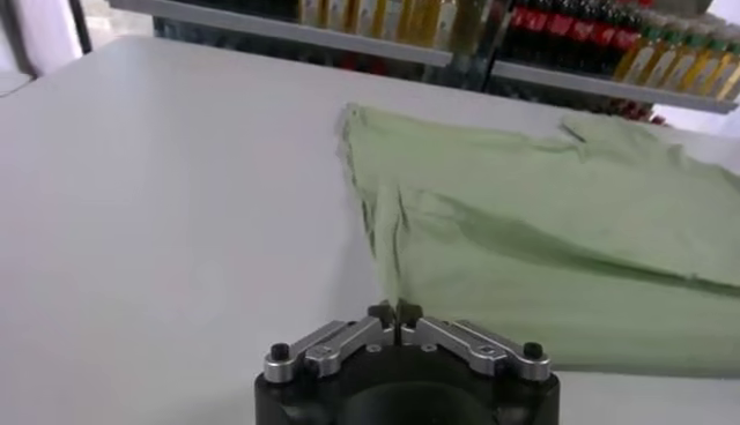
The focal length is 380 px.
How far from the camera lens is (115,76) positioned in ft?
1.355

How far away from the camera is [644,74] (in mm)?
1160

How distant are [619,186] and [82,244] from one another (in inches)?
19.84

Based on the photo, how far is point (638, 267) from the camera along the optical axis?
315 millimetres

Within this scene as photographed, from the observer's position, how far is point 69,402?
166 millimetres

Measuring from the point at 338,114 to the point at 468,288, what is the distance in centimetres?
26.6

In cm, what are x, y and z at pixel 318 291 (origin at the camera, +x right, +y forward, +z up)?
(-3.3, 24.2, -4.6)

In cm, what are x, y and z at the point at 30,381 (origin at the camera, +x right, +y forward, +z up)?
(-15.3, 17.1, -7.4)

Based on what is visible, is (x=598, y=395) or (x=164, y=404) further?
(x=598, y=395)

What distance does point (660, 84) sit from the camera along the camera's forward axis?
1.182 meters

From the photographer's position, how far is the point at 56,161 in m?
0.288

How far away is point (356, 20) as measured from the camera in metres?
1.001

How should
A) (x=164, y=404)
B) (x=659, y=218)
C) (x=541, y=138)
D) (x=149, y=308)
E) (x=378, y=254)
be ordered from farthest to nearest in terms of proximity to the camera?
(x=541, y=138) > (x=659, y=218) > (x=378, y=254) > (x=149, y=308) > (x=164, y=404)

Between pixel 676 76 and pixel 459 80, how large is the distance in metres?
0.715

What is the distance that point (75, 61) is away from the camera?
1.380 ft

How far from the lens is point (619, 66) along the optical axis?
45.39 inches

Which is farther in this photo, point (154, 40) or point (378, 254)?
point (154, 40)

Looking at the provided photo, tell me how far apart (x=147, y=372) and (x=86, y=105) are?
29.8cm

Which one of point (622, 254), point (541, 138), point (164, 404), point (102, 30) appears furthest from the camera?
point (102, 30)

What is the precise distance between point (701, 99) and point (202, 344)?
1573 millimetres

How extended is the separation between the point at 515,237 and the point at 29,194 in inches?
14.14

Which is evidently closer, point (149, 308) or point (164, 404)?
point (164, 404)

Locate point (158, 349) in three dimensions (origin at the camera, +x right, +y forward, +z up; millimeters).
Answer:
(-108, 193, -67)
